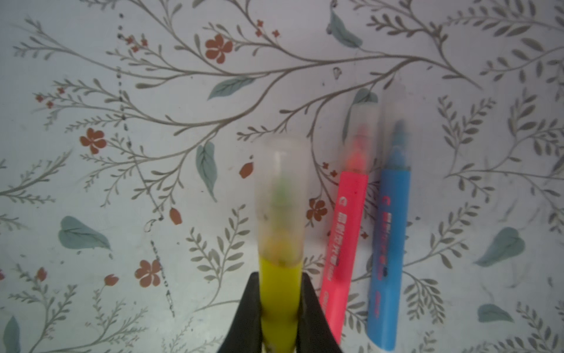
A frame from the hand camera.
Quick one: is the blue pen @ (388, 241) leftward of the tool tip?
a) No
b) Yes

a

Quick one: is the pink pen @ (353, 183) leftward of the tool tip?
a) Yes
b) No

b

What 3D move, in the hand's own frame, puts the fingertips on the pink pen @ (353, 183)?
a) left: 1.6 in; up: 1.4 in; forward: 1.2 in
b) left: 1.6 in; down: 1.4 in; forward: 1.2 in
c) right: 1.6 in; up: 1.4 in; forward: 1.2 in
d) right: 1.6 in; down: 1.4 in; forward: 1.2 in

c

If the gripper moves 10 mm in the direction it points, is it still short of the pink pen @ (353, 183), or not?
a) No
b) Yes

b

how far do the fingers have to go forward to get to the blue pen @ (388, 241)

0.7 in

